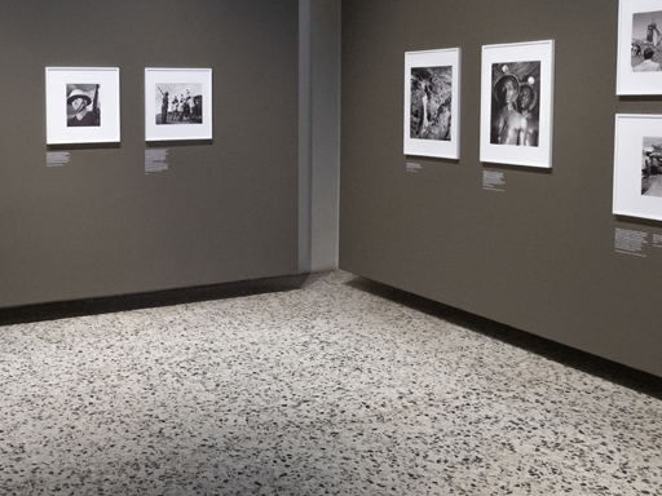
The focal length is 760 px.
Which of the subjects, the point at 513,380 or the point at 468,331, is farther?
the point at 468,331

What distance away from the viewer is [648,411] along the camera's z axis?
18.3 feet

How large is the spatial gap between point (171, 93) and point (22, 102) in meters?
1.38

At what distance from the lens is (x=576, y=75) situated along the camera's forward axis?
581 cm

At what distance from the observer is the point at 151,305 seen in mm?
7347

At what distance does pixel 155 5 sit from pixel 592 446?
478 cm

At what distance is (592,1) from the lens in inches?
221

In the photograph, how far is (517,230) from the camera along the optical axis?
252 inches

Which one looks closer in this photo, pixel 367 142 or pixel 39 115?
pixel 39 115

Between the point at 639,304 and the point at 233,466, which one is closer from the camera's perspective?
the point at 233,466

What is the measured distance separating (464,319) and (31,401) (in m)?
4.02

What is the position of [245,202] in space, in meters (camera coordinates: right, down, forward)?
(-0.86, -0.46, 7.47)

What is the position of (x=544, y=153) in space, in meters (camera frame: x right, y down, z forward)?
(1.54, -0.74, 6.09)

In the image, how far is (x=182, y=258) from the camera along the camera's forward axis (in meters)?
7.18

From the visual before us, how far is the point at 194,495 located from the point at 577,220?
3.46m

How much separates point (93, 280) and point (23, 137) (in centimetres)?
145

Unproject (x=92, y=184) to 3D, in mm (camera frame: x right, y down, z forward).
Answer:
(-2130, -564, 6544)

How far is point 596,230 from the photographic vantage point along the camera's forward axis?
19.2 feet

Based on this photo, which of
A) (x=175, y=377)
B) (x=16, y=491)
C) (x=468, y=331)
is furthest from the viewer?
(x=468, y=331)

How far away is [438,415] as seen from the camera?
5.20 metres

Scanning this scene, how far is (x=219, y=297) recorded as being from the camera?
7.76 meters

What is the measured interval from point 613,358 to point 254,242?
3258 mm

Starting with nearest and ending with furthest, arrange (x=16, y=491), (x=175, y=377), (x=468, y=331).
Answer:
(x=16, y=491) → (x=175, y=377) → (x=468, y=331)
